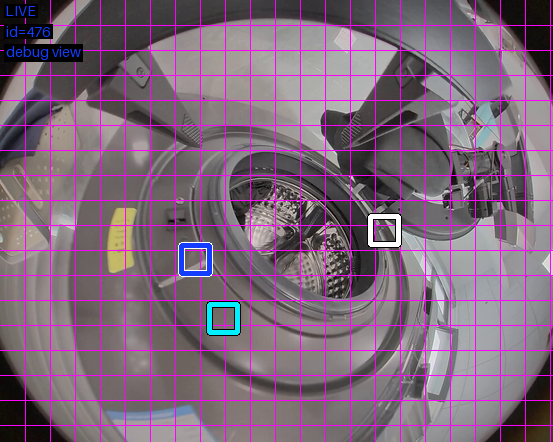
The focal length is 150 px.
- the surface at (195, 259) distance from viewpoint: 107 mm
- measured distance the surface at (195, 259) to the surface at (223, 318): 50 mm
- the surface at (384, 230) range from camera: 318 mm
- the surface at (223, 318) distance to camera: 91 mm
